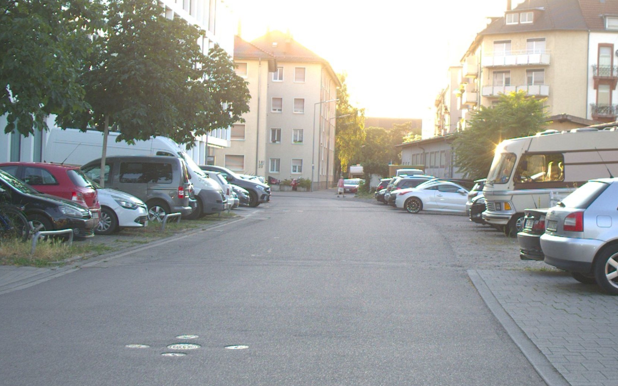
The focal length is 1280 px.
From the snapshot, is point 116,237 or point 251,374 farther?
point 116,237

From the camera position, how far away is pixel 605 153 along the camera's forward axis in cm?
3104

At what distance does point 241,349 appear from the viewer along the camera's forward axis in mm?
10606

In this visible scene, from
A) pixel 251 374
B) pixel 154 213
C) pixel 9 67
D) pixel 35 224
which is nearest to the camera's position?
pixel 251 374

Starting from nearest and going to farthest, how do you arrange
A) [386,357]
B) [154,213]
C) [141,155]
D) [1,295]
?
[386,357]
[1,295]
[154,213]
[141,155]

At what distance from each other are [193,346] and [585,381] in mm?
3532

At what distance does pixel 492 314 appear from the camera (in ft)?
44.0

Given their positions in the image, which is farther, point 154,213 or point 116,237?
point 154,213

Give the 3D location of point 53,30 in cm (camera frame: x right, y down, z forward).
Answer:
(-394, -250, 1983)

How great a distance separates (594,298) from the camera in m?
14.8

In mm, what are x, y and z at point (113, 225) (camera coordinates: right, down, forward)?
(-4276, 705, 28089)

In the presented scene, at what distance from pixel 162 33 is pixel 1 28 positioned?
10980 millimetres

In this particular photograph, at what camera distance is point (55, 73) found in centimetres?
2050

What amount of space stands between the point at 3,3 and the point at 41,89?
1569mm

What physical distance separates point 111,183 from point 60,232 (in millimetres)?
8638

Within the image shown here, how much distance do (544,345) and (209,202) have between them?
27482 millimetres

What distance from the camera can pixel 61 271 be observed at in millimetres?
18388

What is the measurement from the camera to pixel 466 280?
17127 mm

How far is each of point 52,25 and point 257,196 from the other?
31.5 meters

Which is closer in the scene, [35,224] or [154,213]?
[35,224]

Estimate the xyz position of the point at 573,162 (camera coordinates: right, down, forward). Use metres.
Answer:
(6.49, -0.74, 31.42)

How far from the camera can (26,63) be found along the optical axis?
1963 cm

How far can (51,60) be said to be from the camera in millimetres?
19585
